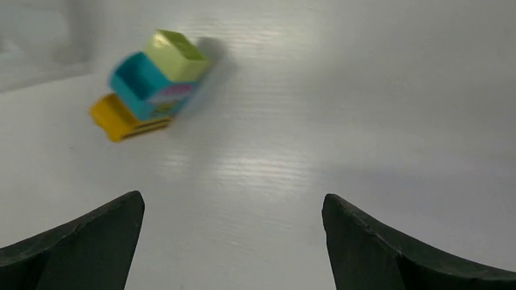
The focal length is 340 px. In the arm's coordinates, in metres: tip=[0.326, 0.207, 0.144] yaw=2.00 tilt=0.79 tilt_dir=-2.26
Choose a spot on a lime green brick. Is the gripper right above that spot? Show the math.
Lime green brick: at (177, 58)
Spot straight below the gripper: (303, 157)
Offset right in the picture ≈ -0.072 m
Offset up in the picture ≈ 0.070 m
Picture right, in the arm's axes = (cos(yaw), sin(yaw)) = (cos(2.00), sin(2.00)) = (-0.416, 0.909)
Picture up, in the arm's axes = (-sin(yaw), cos(yaw)) = (-0.909, -0.416)
Move = offset right × picture right + offset up × picture up = -0.072 × (-0.416, 0.909) + 0.070 × (-0.909, -0.416) = (-0.034, -0.095) m
Target = tip + move = (0.326, 0.207) + (-0.034, -0.095) = (0.292, 0.112) m
Length of the move = √((-0.034)² + (-0.095)²) = 0.101 m
Lined up (within 0.02 m)? 0.101 ≥ 0.02, so no
